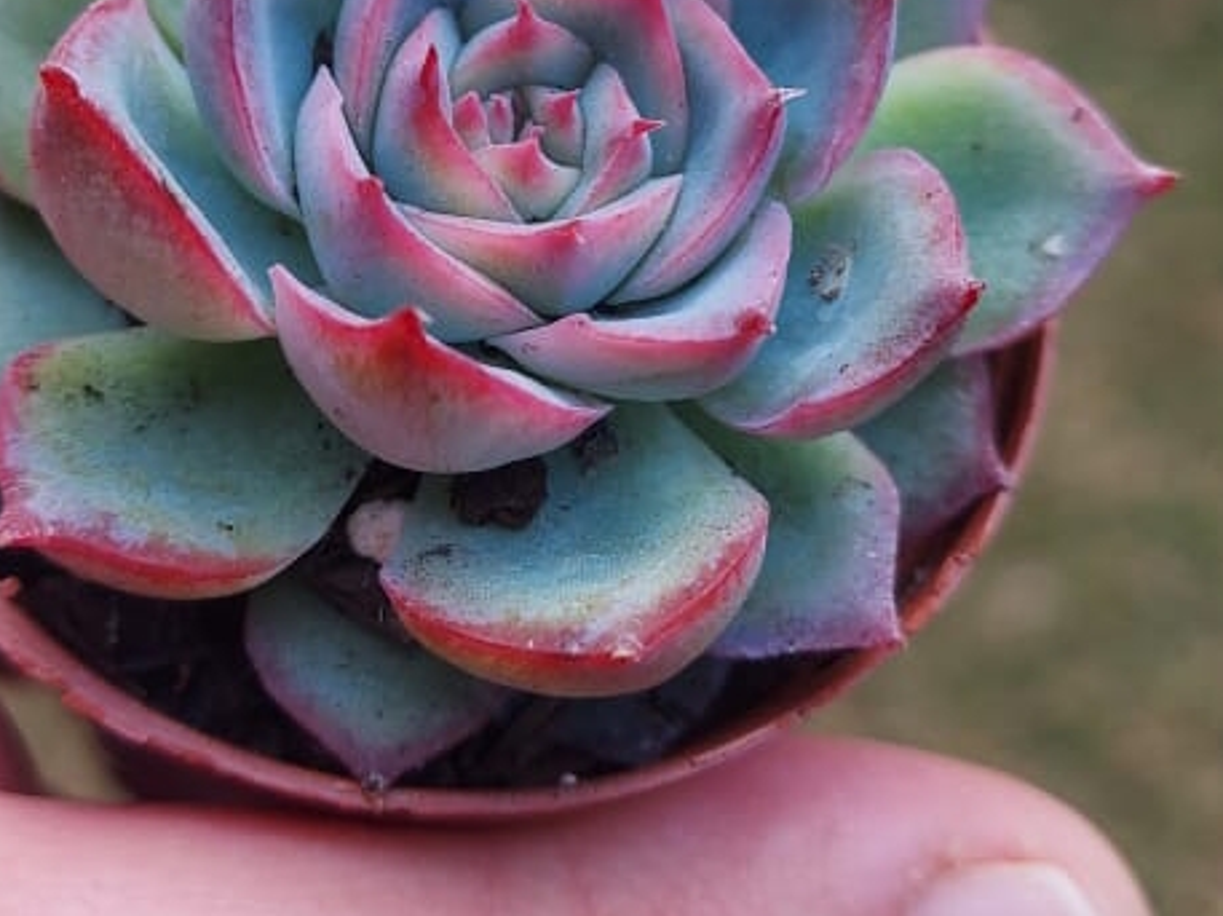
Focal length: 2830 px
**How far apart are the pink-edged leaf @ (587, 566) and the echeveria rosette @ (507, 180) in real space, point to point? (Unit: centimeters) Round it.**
2 cm

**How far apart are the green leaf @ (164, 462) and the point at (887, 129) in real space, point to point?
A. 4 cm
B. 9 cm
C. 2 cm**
A. 4 cm

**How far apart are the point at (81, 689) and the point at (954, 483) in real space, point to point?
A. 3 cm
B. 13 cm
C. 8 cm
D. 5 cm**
D. 5 cm

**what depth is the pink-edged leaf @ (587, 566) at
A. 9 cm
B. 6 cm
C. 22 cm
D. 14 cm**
D. 14 cm

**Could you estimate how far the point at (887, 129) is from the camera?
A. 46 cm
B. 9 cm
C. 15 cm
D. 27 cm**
C. 15 cm

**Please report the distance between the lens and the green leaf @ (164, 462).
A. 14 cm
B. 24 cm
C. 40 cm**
A. 14 cm

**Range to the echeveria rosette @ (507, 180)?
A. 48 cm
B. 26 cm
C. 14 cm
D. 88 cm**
C. 14 cm

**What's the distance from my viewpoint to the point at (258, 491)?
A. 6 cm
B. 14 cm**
B. 14 cm

